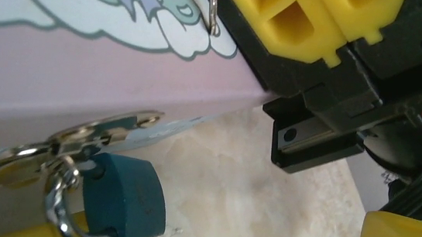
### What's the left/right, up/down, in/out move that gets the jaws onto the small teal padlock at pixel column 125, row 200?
29mm to the left; 19mm up; 11mm back

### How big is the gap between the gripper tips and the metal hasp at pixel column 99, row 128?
57mm

